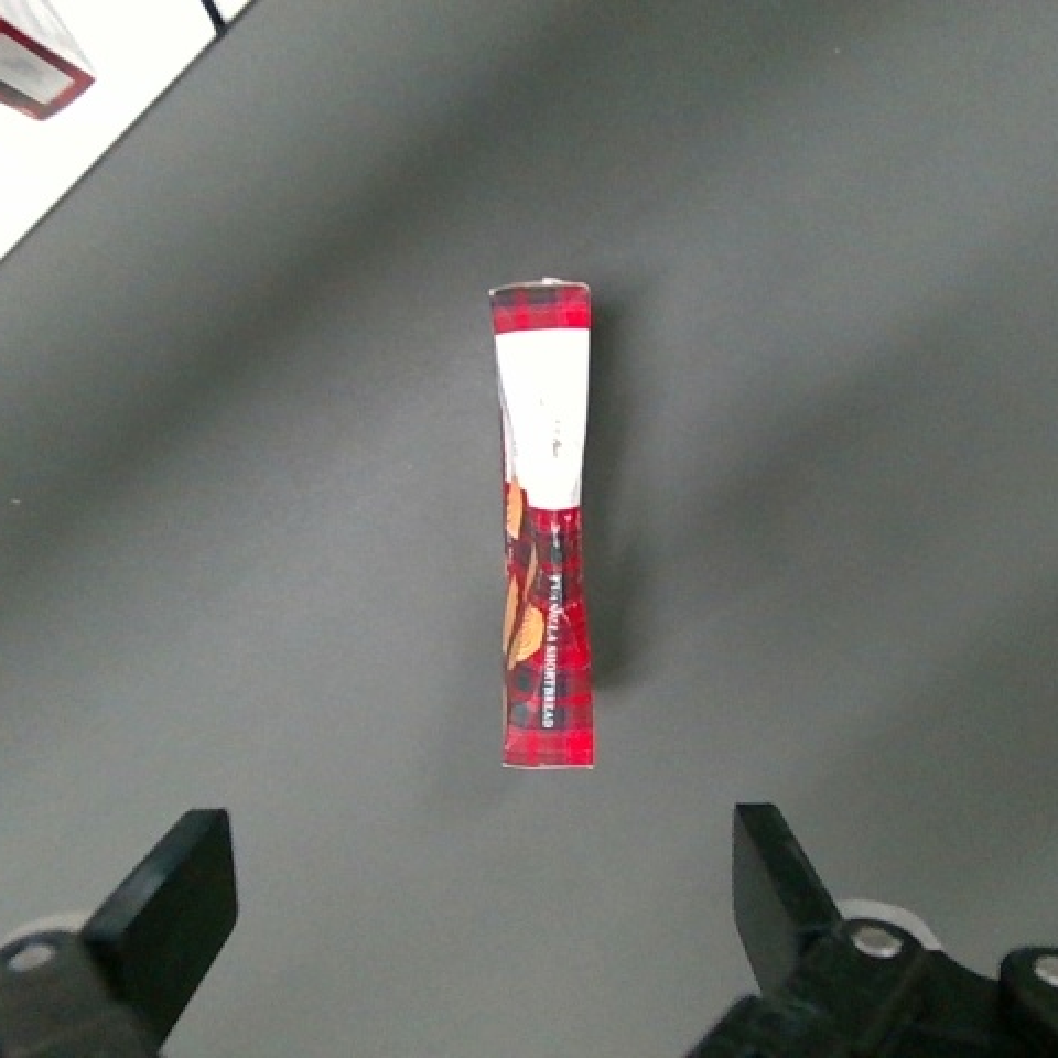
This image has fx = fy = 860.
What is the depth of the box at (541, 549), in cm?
36.9
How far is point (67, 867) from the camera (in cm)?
51.1
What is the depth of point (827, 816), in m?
0.491
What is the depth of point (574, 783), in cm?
49.2
